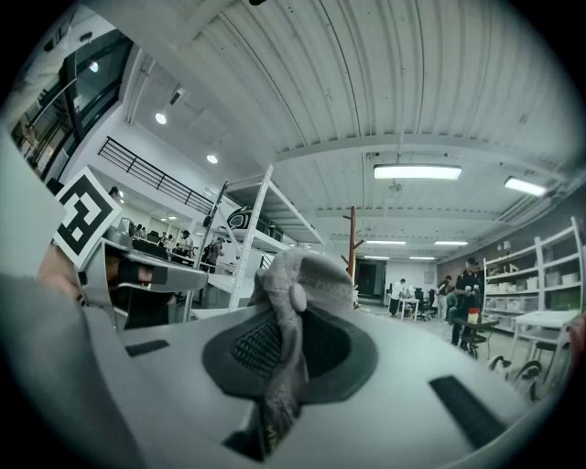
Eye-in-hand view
the spot at pixel (374,142) camera range - 4 feet
measured depth of the spot at pixel (317,190) - 9 feet
lens-to-spot at pixel (267,116) distance - 4 feet
the spot at pixel (186,286) distance from the spot at pixel (354,127) - 6 feet
